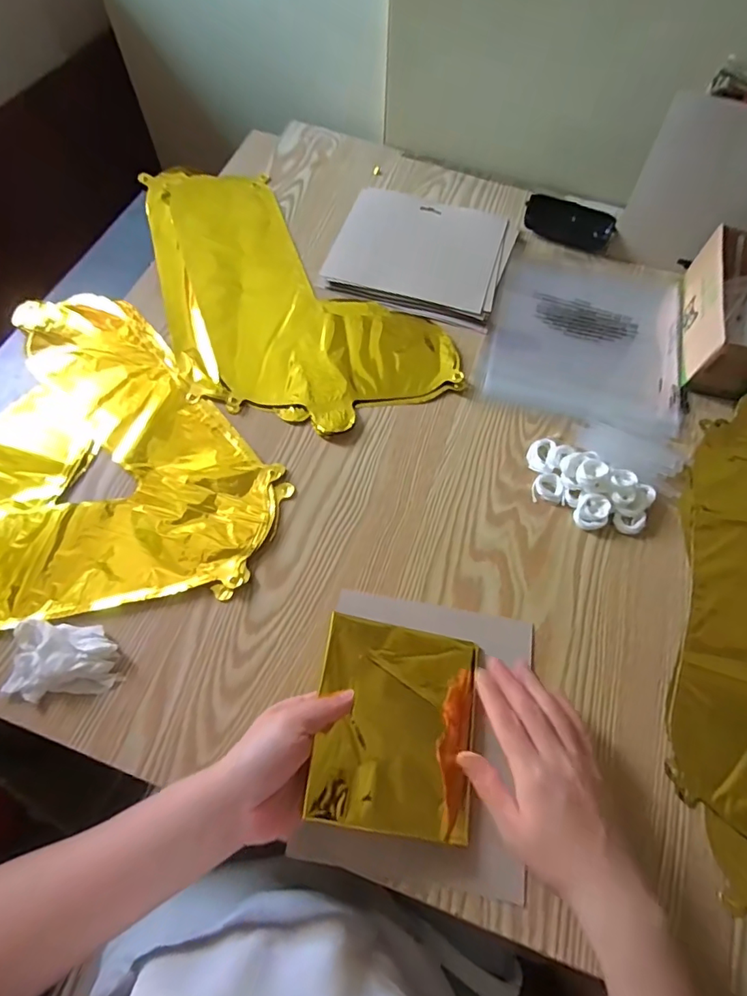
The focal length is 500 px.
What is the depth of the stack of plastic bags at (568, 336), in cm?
56.9
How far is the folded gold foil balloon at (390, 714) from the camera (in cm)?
36.8
